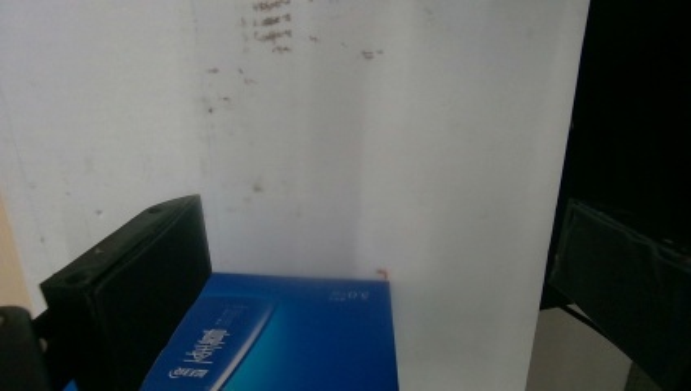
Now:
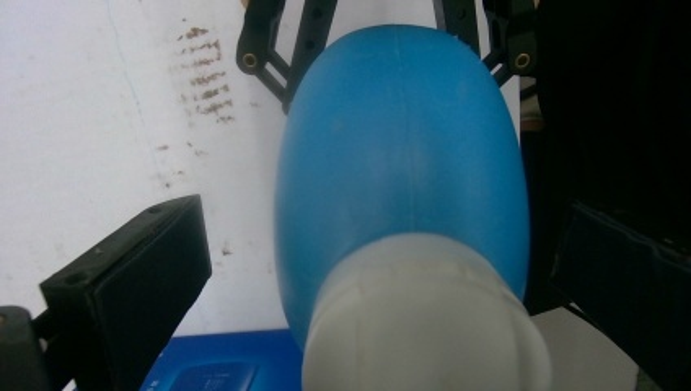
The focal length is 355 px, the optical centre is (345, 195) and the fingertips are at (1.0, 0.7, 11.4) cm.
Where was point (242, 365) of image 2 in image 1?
[261, 300]
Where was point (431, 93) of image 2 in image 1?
out of view
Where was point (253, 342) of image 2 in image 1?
[273, 283]
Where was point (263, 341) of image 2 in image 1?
[286, 284]
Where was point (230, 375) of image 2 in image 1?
[249, 307]
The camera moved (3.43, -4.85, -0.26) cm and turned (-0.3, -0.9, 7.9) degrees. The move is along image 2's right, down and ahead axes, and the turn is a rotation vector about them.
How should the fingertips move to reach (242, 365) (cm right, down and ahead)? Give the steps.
Match in image 1: (261, 300)
Lens distortion: small
Corrected for the turn = (261, 300) rotated by (0.3, 0.9, -7.9) degrees = (282, 308)
Parallax in y = 308 − 365 = -57 px
Pixels from centre = 308 − 195 = 113 px
Depth = (focal length × move down − pixels from centre × move ahead) / parallax = (355 × (-4.85) − 113 × (-0.26)) / (-57) = (-1721.75 − (-29.38)) / (-57) = -1692.37 / (-57) = 29.7 cm
Right of the camera ≈ -8.7 cm
Down from the camera ≈ 14.3 cm
From the fingertips = (right, down, depth) − fingertips = (-8.7, 14.3, 29.7) − (1.0, 0.7, 11.4) = (-9.7, 13.6, 18.3) cm
Would the fingertips close on that exact spot? no
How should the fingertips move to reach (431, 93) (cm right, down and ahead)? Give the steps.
Match in image 1: out of view, so can't triangulate
Estimated depth ≈ 9.0 cm
Right of the camera = (x − centre x) × depth / focal length = (431 − 345) × 9.0 / 355 = 2.2 cm
Down from the camera = (y − centre y) × depth / focal length = (93 − 195) × 9.0 / 355 = -2.6 cm
From the fingertips = (right, down, depth) − fingertips = (2.2, -2.6, 9.0) − (1.0, 0.7, 11.4) = (1.2, -3.3, -2.4) cm
Would the fingertips close on that exact spot? no
